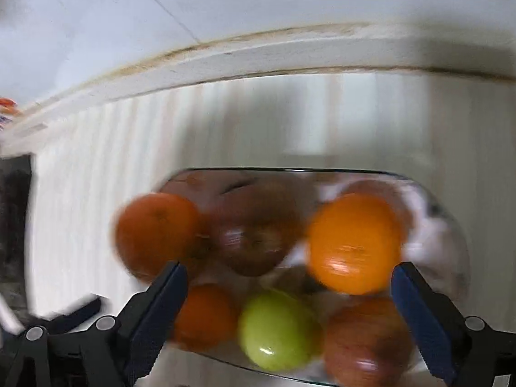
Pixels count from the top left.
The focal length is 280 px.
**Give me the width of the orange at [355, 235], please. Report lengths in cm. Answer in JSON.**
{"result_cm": 5.4}

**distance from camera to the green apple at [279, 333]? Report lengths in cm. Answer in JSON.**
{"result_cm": 15.2}

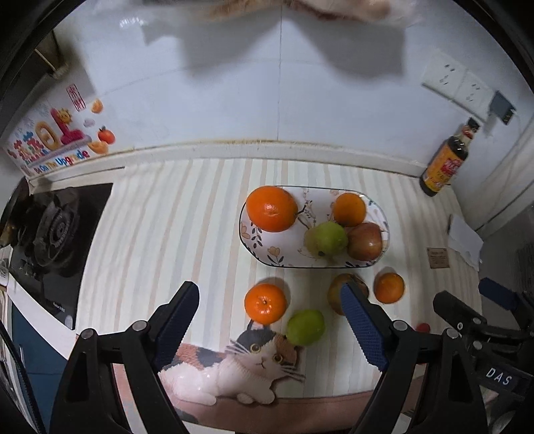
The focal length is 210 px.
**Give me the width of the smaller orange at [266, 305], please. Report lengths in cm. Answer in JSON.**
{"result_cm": 6.0}

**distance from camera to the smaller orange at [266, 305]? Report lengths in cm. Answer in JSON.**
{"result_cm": 26.7}

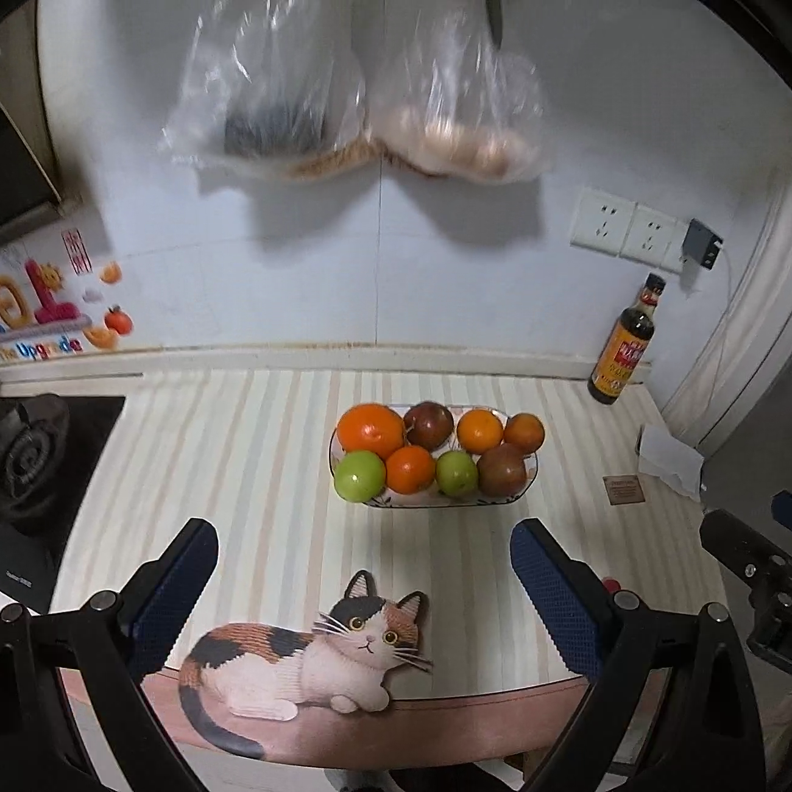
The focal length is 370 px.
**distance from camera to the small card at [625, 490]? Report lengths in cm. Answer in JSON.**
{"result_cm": 44.7}

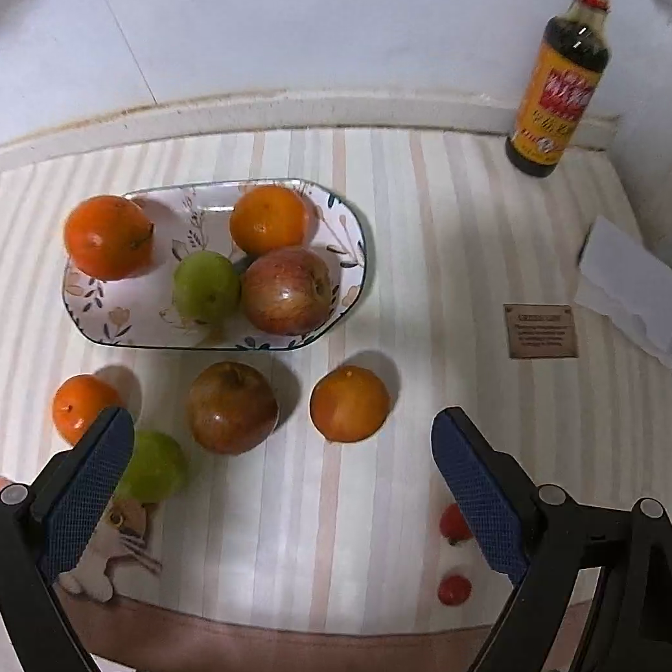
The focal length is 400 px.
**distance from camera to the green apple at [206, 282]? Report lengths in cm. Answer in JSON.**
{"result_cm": 28.5}

